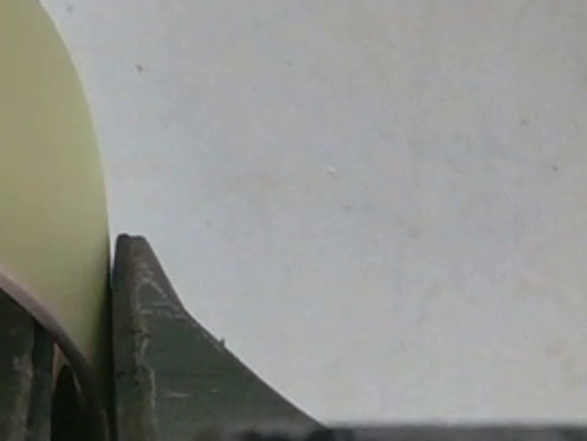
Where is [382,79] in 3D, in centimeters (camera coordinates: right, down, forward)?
(2.9, -4.9, 32.5)

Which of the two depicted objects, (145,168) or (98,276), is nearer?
(98,276)

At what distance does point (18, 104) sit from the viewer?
0.115 m

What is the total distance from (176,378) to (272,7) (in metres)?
0.232

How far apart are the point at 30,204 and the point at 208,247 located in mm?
223

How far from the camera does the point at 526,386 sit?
0.391 meters

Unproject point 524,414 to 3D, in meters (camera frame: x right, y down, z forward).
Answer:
(0.088, 0.076, 0.396)

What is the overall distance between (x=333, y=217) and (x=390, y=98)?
1.83 inches

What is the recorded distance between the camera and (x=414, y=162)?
34.1cm

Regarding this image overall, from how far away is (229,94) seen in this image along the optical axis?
1.010ft

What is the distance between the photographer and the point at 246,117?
313 millimetres

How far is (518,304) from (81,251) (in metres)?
0.290

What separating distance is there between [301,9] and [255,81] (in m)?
0.028

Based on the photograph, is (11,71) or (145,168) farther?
(145,168)

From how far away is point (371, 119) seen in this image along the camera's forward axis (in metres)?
0.329

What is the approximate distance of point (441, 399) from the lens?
1.245 feet

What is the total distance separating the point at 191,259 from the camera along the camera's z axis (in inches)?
12.72

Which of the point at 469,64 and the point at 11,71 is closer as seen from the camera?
the point at 11,71

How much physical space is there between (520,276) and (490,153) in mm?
53

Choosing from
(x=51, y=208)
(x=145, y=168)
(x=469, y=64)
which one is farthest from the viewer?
(x=469, y=64)

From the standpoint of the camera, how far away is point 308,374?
35.5 centimetres

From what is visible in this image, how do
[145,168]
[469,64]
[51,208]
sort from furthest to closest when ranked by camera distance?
[469,64] > [145,168] > [51,208]

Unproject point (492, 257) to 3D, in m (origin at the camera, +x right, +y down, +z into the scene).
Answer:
(0.072, 0.013, 0.365)
